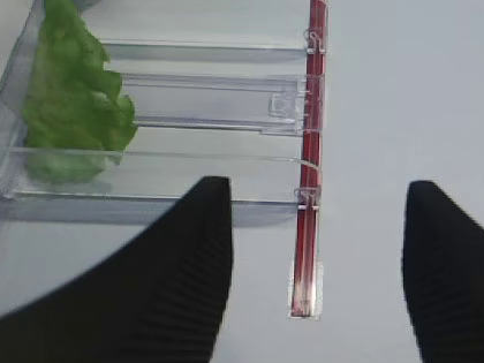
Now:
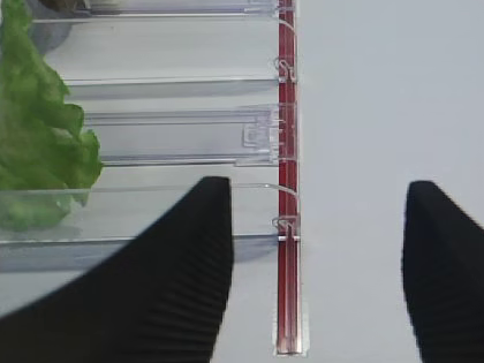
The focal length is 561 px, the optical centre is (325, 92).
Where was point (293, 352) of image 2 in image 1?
[306, 314]
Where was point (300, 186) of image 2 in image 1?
[321, 158]
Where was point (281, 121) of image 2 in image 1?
[308, 92]
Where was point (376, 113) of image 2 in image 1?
[401, 91]
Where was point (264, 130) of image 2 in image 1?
[290, 101]
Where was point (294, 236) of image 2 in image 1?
[313, 206]
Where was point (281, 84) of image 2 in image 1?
[310, 55]
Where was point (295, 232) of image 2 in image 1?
[315, 202]
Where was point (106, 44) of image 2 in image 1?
[142, 4]
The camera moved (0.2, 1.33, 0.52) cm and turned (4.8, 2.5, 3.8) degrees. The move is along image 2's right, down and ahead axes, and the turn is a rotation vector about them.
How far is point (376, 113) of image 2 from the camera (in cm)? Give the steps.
Match in image 1: (401, 91)
Lens distortion: small
With the camera's turn undone = (401, 91) rotated by (-4.8, -2.5, -3.8) degrees = (378, 134)
Shift in y = 134 - 113 = 21 px
Pixels from centre = 134 - 92 = 42 px
Depth = (focal length * move down - pixels from centre * move ahead) / shift = (561 * 1.33 - 42 * 0.52) / 21 = (746.13 - 21.84) / 21 = 724.29 / 21 = 34.5 cm
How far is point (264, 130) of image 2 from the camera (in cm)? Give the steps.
Match in image 1: (290, 101)
Lens distortion: small
With the camera's turn undone = (290, 101) rotated by (-4.8, -2.5, -3.8) degrees = (267, 151)
Shift in y = 151 - 130 = 21 px
Pixels from centre = 151 - 92 = 59 px
Depth = (focal length * move down - pixels from centre * move ahead) / shift = (561 * 1.33 - 59 * 0.52) / 21 = (746.13 - 30.68) / 21 = 715.45 / 21 = 34.1 cm
